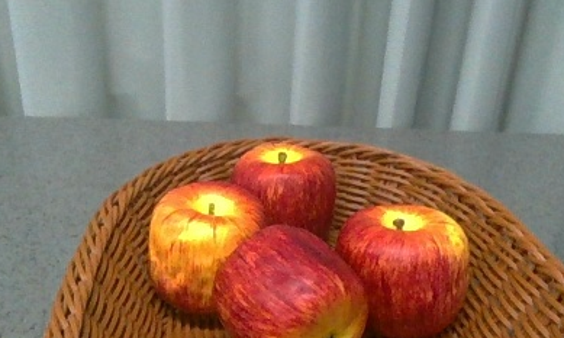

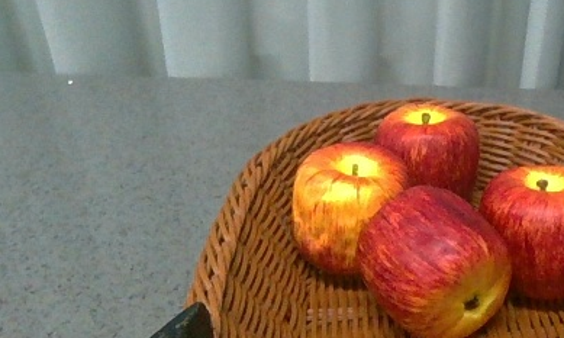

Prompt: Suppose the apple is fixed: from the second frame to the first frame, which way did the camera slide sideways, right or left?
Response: right

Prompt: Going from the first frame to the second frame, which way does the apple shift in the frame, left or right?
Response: right

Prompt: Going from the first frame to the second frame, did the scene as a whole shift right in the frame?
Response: yes

